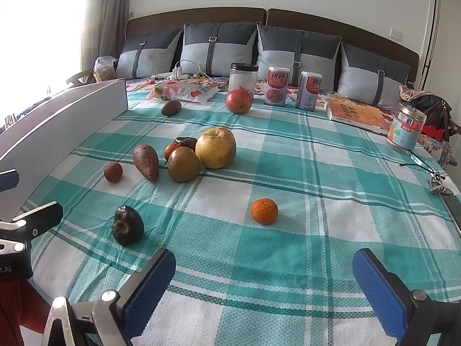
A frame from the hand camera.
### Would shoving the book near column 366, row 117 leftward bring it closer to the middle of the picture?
Yes.

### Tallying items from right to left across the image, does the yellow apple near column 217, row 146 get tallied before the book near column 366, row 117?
No.

